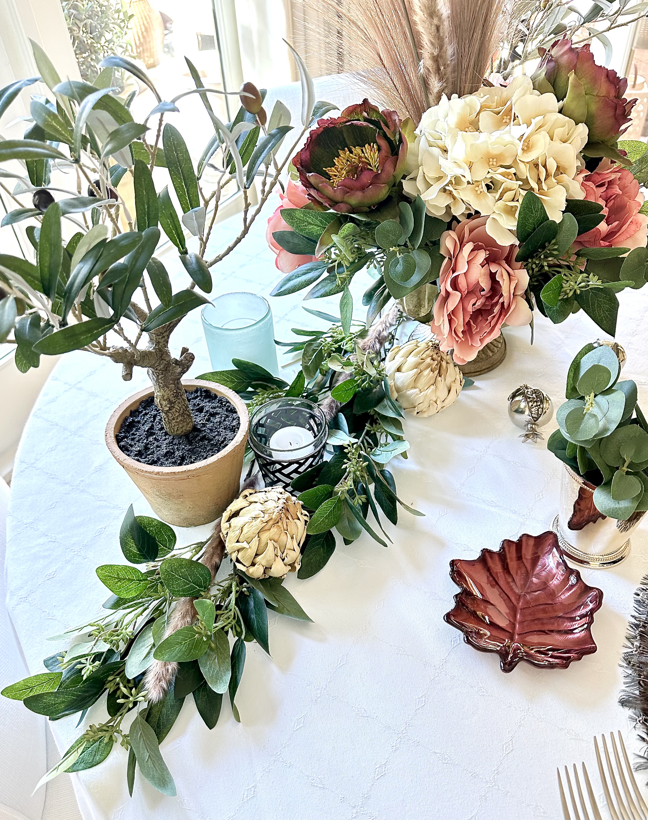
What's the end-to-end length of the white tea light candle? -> Approx. 0.044 meters
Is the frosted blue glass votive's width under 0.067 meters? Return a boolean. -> False
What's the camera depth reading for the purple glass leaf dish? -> Approx. 0.879 meters
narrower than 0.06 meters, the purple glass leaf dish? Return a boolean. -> False
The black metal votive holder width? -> Approx. 0.074 meters
